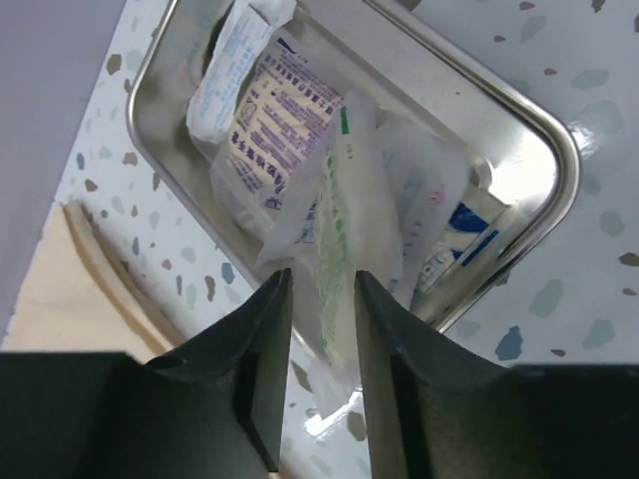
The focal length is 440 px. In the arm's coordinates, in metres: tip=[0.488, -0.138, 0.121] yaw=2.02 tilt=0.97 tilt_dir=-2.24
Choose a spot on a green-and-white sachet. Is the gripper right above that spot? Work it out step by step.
Green-and-white sachet: pixel (345, 210)
Going straight down, the gripper lands at: (413, 258)
Gap right in the picture ≈ -0.005 m
Gap up in the picture ≈ 0.024 m
Picture right, in the arm's axes = (cos(yaw), sin(yaw)) = (cos(2.02), sin(2.02)) = (-0.434, 0.901)
Picture up, in the arm's axes = (-sin(yaw), cos(yaw)) = (-0.901, -0.434)
Move = gap right × picture right + gap up × picture up = -0.005 × (-0.434, 0.901) + 0.024 × (-0.901, -0.434) = (-0.019, -0.015) m
Goal = tip + move = (0.488, -0.138) + (-0.019, -0.015) = (0.469, -0.153) m
Length of the move = √((-0.019)² + (-0.015)²) = 0.024 m
Lined up (within 0.02 m)? 0.024 ≥ 0.02, so no
